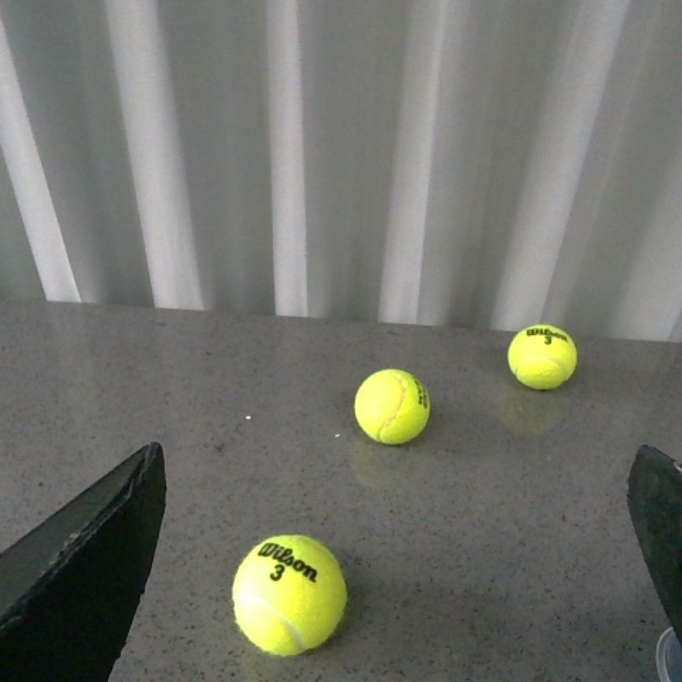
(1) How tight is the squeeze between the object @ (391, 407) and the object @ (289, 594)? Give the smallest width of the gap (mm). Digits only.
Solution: 152
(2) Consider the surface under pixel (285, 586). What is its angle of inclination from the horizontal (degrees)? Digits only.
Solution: 29
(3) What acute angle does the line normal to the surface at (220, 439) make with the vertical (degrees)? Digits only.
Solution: 0
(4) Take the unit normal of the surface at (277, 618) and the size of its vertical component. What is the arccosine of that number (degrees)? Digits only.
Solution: 56
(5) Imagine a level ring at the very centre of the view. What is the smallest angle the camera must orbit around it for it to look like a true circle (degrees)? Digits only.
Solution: 60
